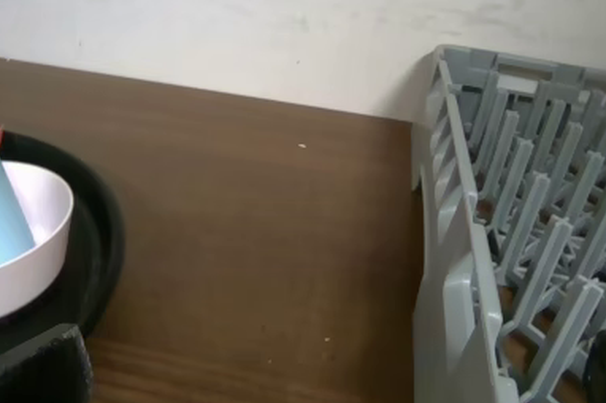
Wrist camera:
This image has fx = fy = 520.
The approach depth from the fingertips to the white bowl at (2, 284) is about 157 millimeters.
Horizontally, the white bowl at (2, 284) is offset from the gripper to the left.
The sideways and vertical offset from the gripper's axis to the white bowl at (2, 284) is 183 millimeters to the left and 107 millimeters down.
